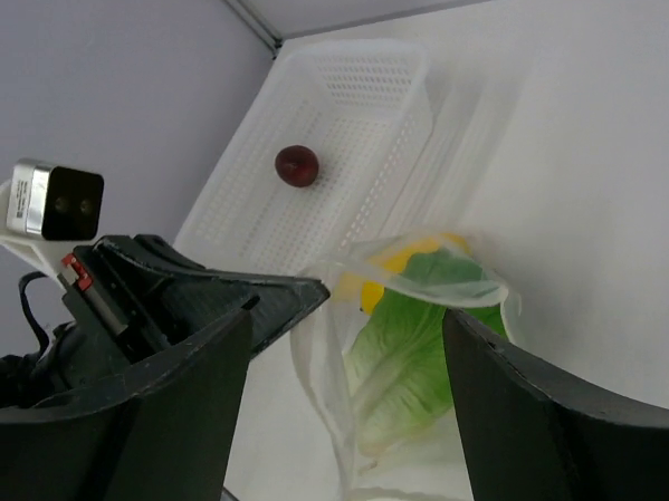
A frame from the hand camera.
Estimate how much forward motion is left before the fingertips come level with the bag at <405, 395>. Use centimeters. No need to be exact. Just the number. 6
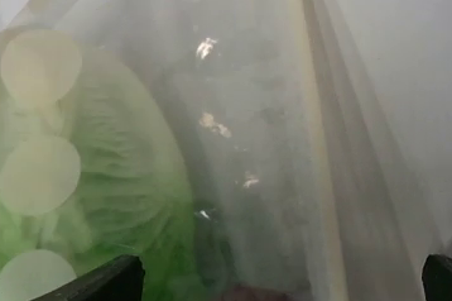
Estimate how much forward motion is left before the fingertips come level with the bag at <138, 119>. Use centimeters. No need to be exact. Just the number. 6
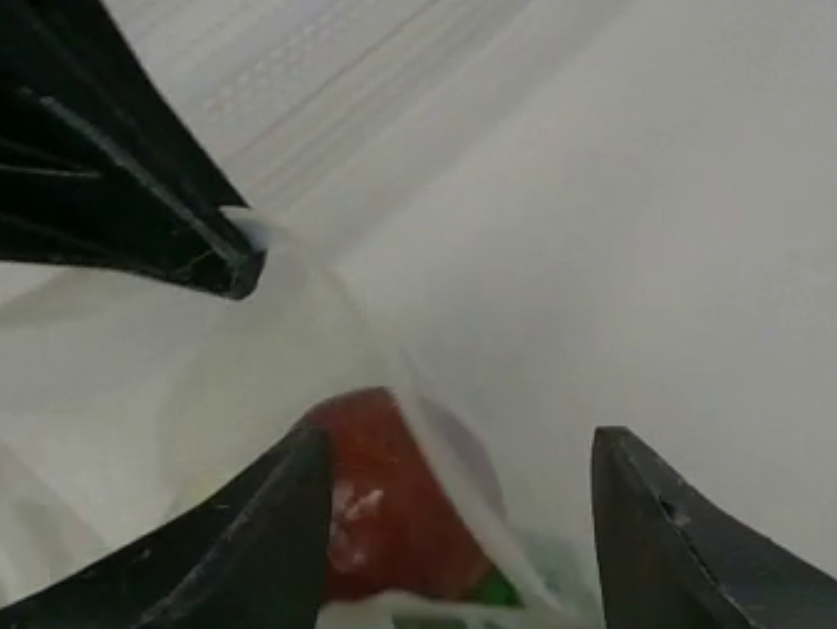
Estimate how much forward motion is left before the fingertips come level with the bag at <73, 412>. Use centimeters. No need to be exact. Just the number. 18
